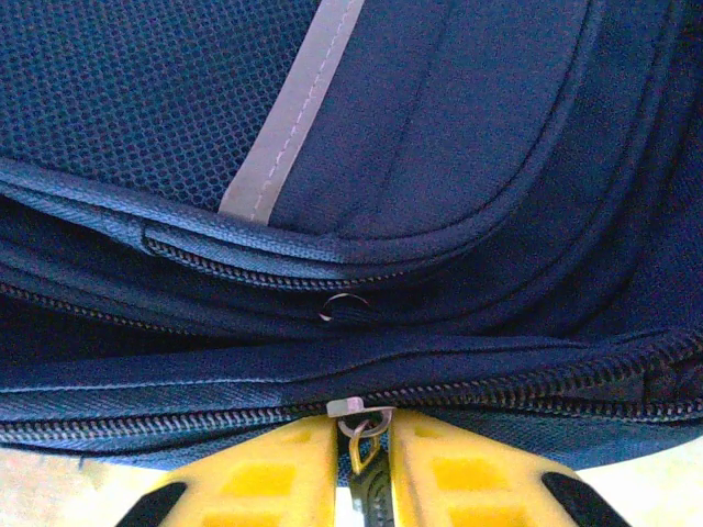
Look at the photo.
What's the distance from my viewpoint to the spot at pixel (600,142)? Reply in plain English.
From the viewpoint of this photo, the spot at pixel (600,142) is 12.8 cm away.
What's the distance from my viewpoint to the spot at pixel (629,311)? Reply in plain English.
From the viewpoint of this photo, the spot at pixel (629,311) is 11.6 cm away.
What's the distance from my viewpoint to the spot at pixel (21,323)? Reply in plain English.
From the viewpoint of this photo, the spot at pixel (21,323) is 10.8 cm away.
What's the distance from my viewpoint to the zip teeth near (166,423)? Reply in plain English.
From the viewpoint of this photo, the zip teeth near (166,423) is 8.7 cm away.
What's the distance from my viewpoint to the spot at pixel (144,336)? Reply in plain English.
From the viewpoint of this photo, the spot at pixel (144,336) is 11.0 cm away.
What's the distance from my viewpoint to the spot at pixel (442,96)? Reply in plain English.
From the viewpoint of this photo, the spot at pixel (442,96) is 10.7 cm away.
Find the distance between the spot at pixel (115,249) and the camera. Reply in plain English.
The camera is separated from the spot at pixel (115,249) by 10.3 cm.
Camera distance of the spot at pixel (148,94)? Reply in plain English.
In camera coordinates, the spot at pixel (148,94) has a depth of 9.9 cm.
